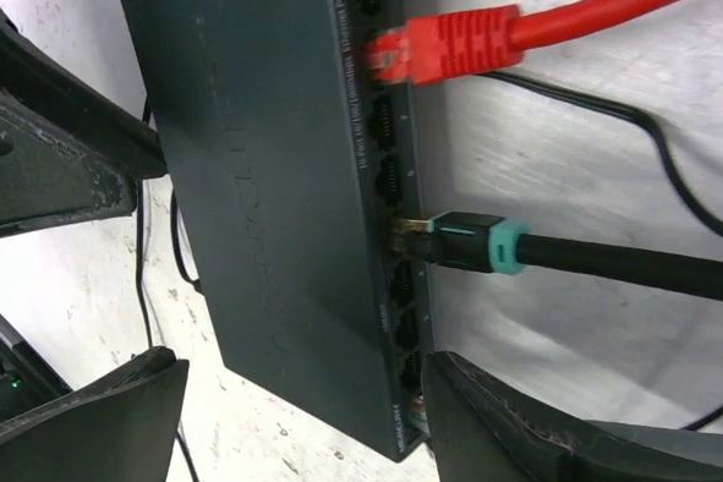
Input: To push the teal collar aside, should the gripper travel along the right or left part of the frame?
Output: Right
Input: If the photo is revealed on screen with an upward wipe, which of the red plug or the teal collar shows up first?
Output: The teal collar
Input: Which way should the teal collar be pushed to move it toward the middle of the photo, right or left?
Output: Left
